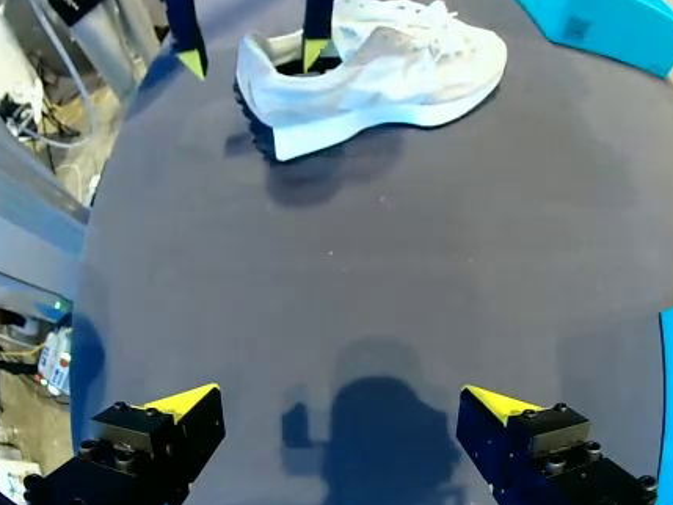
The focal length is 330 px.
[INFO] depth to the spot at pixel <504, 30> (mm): 363
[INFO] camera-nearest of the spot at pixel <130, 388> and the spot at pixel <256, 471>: spot at pixel <256, 471>
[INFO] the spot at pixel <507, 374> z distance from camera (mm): 223
